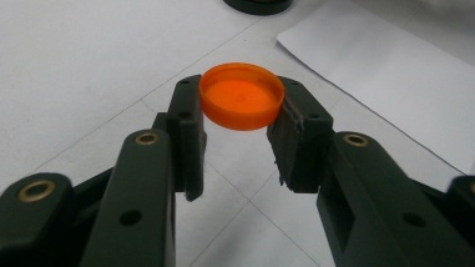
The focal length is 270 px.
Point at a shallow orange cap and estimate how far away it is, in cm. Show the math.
Pixel: (241, 89)
Edge pixels: (201, 96), (283, 96)
Apparent span = 283 - 201 = 82 px
True span ≈ 3.1 cm
Depth = focal length * true span / apparent span = 270 * 3.1 / 82 = 10.2 cm
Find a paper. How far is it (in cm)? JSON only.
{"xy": [419, 86], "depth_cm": 19.6}
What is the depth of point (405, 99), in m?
0.188
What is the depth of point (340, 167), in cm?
7.2
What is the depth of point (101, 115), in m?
0.162
